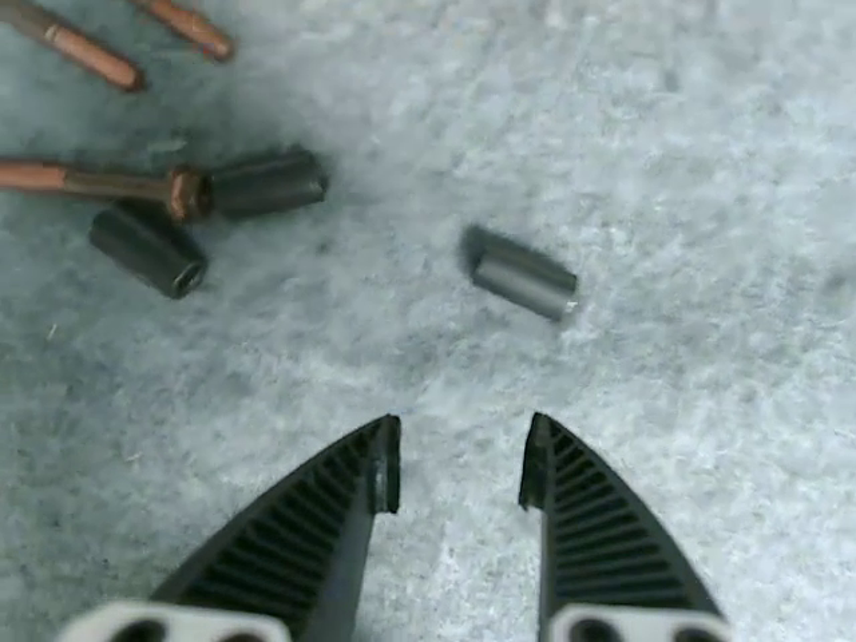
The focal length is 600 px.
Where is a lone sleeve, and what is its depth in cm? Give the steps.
Pixel: (523, 274)
Edges: (460, 247), (571, 297)
Size in pixels = sqrt((571 - 460)^2 + (297 - 247)^2) = 122 px
Real size ≈ 4.3 cm
Depth = focal length * real size / size in pixels = 600 * 4.3 / 122 = 21.1 cm
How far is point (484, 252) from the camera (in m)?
0.20
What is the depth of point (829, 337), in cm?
21.4
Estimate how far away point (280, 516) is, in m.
0.09
